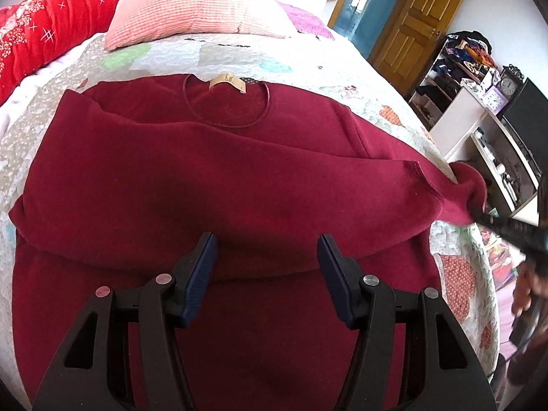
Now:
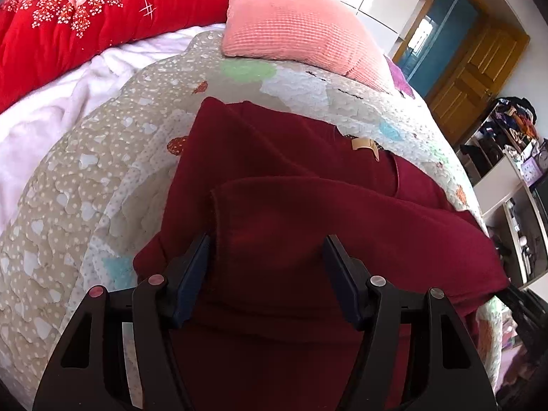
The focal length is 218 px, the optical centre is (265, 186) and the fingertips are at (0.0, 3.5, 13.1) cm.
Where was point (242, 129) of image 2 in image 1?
[81, 107]
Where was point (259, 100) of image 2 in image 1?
[122, 77]
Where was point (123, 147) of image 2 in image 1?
[22, 148]
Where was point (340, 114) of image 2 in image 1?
[211, 65]
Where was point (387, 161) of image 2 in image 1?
[258, 91]
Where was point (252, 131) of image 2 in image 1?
[89, 106]
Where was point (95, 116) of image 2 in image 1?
[9, 133]
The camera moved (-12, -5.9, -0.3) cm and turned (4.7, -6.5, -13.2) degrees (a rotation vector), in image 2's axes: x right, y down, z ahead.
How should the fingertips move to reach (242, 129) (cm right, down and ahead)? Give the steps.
Match in image 1: (81, 107)
Lens distortion: too large to triangulate
Estimated depth ≈ 16.8 cm
Right of the camera ≈ -1.9 cm
Down from the camera ≈ -4.5 cm
From the fingertips = (right, down, depth) − fingertips = (-1.9, -4.5, 16.8) − (0.0, 3.5, 13.1) = (-1.9, -8.0, 3.7) cm
Between the fingers? no
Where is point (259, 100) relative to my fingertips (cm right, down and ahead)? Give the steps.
Match in image 1: (122, 77)
Lens distortion: too large to triangulate
Estimated depth ≈ 25.9 cm
Right of the camera ≈ -0.8 cm
Down from the camera ≈ -10.8 cm
From the fingertips = (right, down, depth) − fingertips = (-0.8, -10.8, 25.9) − (0.0, 3.5, 13.1) = (-0.8, -14.3, 12.8) cm
Between the fingers? no
